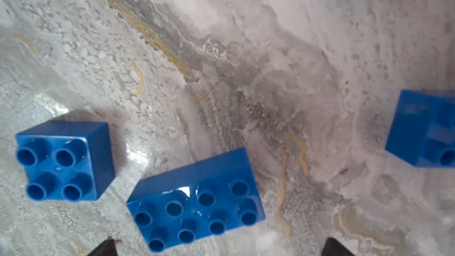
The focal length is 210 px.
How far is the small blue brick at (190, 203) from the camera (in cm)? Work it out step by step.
Actual size ≈ 6.1 cm
Edges: (135, 222), (255, 183)
Size in pixels = √((255 - 135)² + (222 - 183)²) = 126 px
Depth = focal length · actual size / size in pixels = 210 · 6.1 / 126 = 10.2 cm
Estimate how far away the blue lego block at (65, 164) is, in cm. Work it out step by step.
Actual size ≈ 3.5 cm
Edges: (65, 121), (65, 199)
Size in pixels = 199 - 121 = 78 px
Depth = focal length · actual size / size in pixels = 210 · 3.5 / 78 = 9.4 cm
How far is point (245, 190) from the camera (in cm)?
9.8
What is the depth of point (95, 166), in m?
0.10
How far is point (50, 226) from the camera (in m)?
0.13
